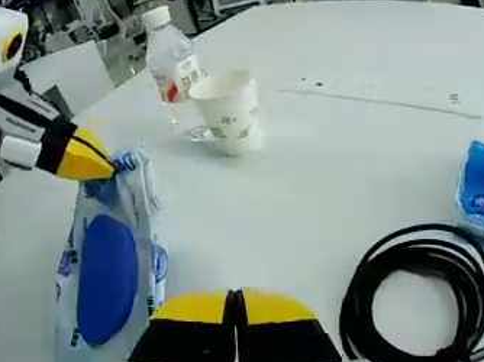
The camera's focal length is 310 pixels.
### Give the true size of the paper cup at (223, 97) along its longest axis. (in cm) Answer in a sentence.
The true length of the paper cup at (223, 97), not its pixel size, is 10.1 cm.

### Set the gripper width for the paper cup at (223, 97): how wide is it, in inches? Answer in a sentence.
A gripper closing on the paper cup at (223, 97) needs an opening of about 2.4 in.

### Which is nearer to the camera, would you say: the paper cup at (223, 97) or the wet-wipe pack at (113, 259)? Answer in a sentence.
The paper cup at (223, 97) and the wet-wipe pack at (113, 259) differ in depth, and the closer of them is the wet-wipe pack.

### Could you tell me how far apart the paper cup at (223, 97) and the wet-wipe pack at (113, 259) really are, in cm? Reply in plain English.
Straight-line distance, the paper cup at (223, 97) to the wet-wipe pack at (113, 259): 19.2 cm.

